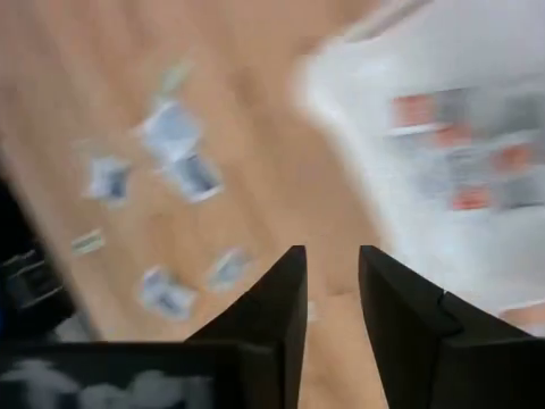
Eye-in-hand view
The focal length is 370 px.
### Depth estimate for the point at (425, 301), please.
68mm

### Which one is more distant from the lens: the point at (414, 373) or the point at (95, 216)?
the point at (95, 216)

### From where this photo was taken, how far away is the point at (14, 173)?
521mm

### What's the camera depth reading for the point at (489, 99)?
239mm

